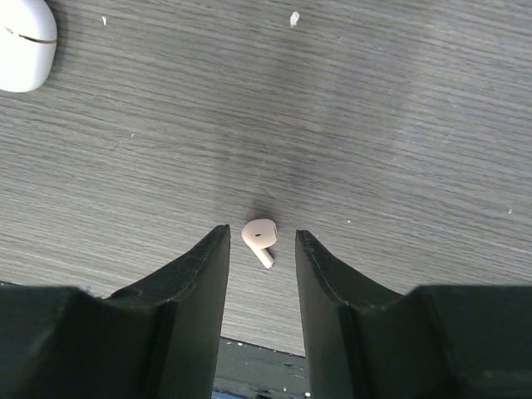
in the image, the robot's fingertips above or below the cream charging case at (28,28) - below
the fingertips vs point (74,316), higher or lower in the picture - higher
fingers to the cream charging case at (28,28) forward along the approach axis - 4.7 cm
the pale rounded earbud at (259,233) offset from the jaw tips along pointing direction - 1.3 cm
